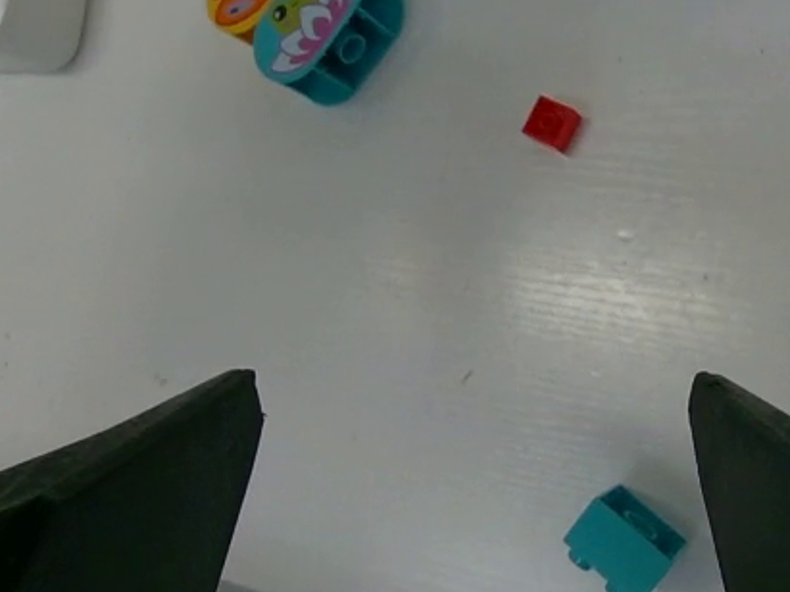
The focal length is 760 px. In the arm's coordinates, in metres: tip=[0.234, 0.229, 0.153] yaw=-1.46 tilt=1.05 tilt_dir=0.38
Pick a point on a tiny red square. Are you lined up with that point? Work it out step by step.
Tiny red square: at (554, 123)
Where the gripper would land if lowered straight down: (650, 391)
Error right in the image: about -0.030 m
Error up in the image: about 0.099 m
Image right, in the arm's axes = (cos(yaw), sin(yaw)) = (cos(-1.46), sin(-1.46)) = (0.111, -0.994)
Image up, in the arm's axes = (-sin(yaw), cos(yaw)) = (0.994, 0.111)
Move = error right * image right + error up * image up = -0.030 * (0.111, -0.994) + 0.099 * (0.994, 0.111) = (0.095, 0.041) m
Target = tip + move = (0.234, 0.229) + (0.095, 0.041) = (0.329, 0.270) m
Length of the move = sqrt(0.095^2 + 0.041^2) = 0.103 m
Lined up (within 0.02 m)? 0.103 >= 0.02, so no
